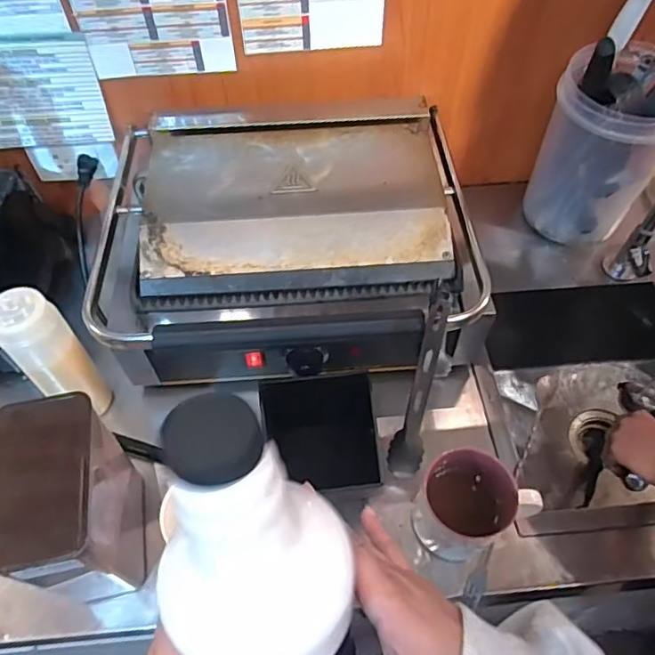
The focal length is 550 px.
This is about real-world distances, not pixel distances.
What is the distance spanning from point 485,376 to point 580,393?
0.335 m

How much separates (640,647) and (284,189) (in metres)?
1.160

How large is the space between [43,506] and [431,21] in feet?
2.196

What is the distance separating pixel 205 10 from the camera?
640 millimetres

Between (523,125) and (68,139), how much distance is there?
2.090ft

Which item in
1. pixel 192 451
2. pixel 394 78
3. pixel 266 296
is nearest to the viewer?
pixel 192 451

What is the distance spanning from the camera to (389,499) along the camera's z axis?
0.637m

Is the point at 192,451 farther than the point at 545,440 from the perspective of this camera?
No

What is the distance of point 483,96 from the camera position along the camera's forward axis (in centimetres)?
76.1

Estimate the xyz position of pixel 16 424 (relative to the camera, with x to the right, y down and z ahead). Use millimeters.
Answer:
(-267, 83, 472)

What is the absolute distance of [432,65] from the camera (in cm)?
71.9

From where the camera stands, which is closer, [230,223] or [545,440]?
[230,223]

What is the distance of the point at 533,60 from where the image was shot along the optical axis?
28.42 inches

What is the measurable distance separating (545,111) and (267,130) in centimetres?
39.8

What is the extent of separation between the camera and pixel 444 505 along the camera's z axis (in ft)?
1.709

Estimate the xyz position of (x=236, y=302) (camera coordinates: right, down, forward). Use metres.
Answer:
(-0.099, -0.027, 0.596)

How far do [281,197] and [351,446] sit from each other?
28.3 centimetres

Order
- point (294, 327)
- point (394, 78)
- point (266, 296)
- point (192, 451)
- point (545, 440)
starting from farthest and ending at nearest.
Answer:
point (545, 440) → point (394, 78) → point (266, 296) → point (294, 327) → point (192, 451)

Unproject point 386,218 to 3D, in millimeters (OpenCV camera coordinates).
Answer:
(65, -119, 600)

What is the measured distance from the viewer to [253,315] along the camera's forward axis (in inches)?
28.77

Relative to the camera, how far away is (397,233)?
0.597 meters

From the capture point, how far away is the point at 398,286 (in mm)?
599

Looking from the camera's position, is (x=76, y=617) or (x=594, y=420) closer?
(x=76, y=617)
